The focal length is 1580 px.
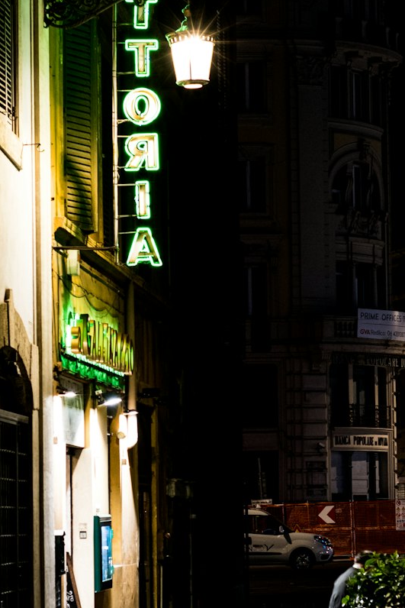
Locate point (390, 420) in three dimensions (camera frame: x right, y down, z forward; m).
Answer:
(8.21, 5.09, 68.83)

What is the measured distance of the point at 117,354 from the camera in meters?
20.6

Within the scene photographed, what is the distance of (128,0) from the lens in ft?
59.3

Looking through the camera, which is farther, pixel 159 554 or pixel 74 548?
pixel 159 554

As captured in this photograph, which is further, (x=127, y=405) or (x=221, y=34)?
(x=221, y=34)

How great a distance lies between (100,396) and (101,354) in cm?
71

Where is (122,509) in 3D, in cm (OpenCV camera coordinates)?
(-108, 277, 2137)

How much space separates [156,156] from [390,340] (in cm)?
4955

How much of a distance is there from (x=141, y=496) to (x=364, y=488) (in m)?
45.0

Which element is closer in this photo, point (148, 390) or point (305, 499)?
point (148, 390)

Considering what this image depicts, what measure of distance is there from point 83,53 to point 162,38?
564cm

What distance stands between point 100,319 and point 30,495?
14.5 feet

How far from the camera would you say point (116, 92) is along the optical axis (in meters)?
18.7

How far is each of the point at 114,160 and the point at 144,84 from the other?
1.07 m

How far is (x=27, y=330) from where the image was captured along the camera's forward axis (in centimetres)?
1589

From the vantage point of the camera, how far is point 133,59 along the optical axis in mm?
18971

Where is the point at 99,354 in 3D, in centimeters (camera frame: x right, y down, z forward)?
(-125, 62, 1925)

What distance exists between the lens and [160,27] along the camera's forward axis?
22.4 meters

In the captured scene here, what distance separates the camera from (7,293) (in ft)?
48.6

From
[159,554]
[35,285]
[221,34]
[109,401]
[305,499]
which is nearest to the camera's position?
[35,285]

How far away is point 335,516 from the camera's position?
53540mm

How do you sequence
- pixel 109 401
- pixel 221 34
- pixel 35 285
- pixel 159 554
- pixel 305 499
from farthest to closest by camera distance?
1. pixel 305 499
2. pixel 221 34
3. pixel 159 554
4. pixel 109 401
5. pixel 35 285

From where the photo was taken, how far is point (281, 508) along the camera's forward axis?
5426cm
